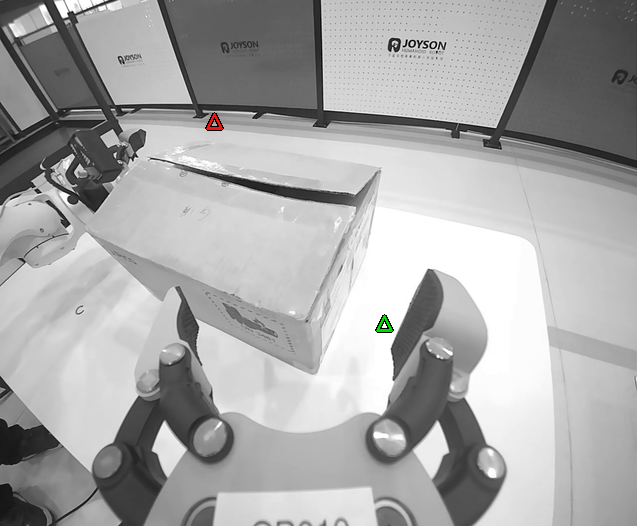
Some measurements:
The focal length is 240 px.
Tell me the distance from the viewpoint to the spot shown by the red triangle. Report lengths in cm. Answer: 246.0 centimetres.
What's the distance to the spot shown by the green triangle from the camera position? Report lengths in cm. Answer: 35.6 centimetres.
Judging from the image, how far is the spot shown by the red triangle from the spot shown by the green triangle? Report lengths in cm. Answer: 285.7 centimetres.
